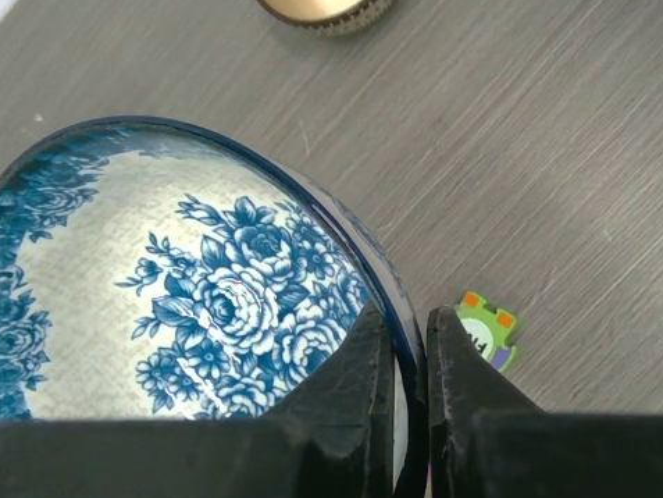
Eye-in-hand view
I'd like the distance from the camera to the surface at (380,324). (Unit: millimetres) 124
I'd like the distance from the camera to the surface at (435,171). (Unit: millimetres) 411
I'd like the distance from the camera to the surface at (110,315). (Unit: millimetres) 176
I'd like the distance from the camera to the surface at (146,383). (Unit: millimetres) 181
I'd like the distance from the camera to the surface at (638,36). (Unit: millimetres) 365
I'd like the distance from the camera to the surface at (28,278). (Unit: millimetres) 163
